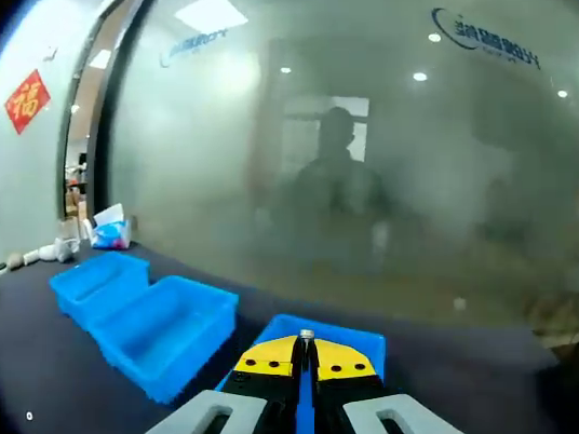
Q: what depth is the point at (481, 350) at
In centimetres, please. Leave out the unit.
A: 20.1
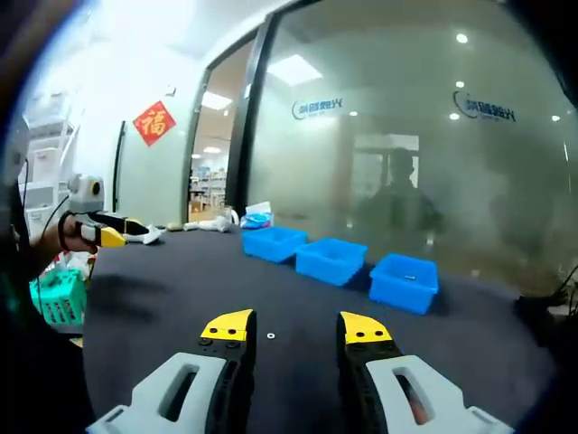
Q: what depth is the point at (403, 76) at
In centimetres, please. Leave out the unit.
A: 42.7
